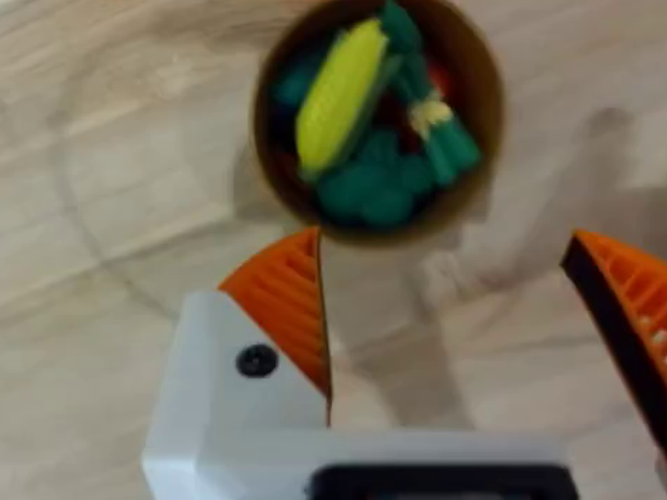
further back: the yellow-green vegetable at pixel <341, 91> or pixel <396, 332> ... pixel <396, 332>
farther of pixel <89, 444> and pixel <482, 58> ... pixel <89, 444>
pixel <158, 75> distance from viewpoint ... 36.2cm
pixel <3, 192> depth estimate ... 36.9cm
